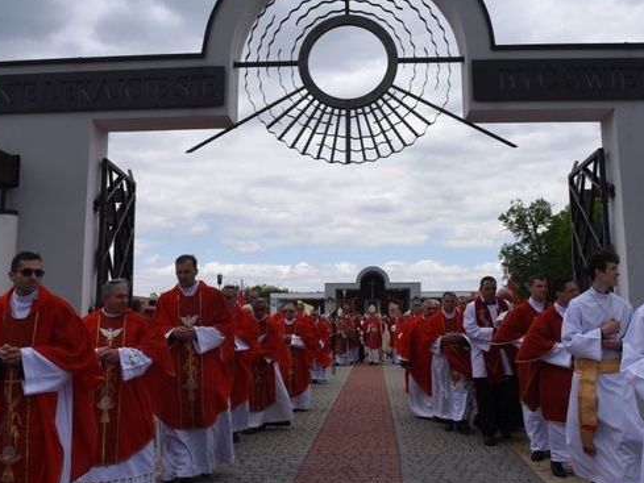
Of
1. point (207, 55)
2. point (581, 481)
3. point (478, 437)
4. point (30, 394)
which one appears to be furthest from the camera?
point (478, 437)

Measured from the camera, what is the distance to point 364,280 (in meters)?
45.5

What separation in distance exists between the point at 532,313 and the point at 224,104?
175 inches

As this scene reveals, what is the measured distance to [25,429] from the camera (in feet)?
15.4

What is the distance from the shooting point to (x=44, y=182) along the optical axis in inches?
323

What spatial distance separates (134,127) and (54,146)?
941mm

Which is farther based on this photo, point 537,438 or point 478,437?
point 478,437

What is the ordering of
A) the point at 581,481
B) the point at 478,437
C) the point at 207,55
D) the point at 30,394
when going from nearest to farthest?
the point at 30,394 < the point at 581,481 < the point at 207,55 < the point at 478,437

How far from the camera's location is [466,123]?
845 centimetres

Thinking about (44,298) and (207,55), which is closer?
(44,298)

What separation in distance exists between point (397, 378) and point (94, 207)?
43.9 ft

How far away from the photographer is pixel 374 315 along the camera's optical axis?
27.0m

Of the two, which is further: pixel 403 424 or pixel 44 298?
pixel 403 424

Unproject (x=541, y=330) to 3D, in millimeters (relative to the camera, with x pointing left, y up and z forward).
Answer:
(-2260, -917, 7338)

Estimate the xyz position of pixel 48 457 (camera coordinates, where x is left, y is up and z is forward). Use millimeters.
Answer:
(1775, -1397, 4689)

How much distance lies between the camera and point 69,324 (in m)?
5.00

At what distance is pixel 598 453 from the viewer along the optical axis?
593 cm

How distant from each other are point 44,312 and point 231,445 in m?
3.35

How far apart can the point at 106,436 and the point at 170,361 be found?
854 millimetres

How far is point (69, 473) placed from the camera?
4906 mm

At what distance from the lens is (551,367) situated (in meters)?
7.42

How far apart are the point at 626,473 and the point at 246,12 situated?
633cm

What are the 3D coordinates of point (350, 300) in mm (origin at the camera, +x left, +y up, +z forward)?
(-1712, -3479, 42182)
